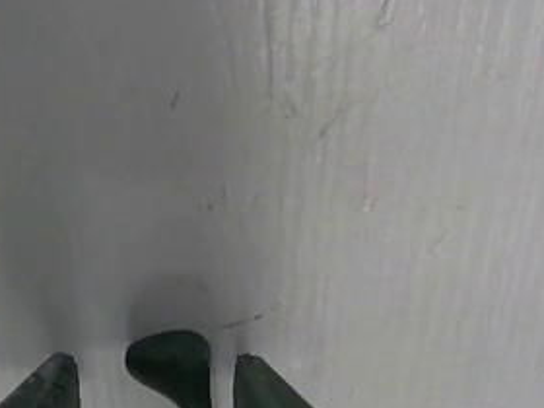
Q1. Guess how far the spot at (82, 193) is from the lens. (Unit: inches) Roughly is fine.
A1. about 5 in

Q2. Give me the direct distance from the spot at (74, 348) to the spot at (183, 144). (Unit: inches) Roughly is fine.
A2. about 2 in

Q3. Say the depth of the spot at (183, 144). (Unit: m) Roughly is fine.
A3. about 0.13 m

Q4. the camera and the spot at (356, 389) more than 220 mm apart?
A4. no

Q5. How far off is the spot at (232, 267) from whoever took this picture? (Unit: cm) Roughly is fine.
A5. about 15 cm

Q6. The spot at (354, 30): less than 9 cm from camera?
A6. no

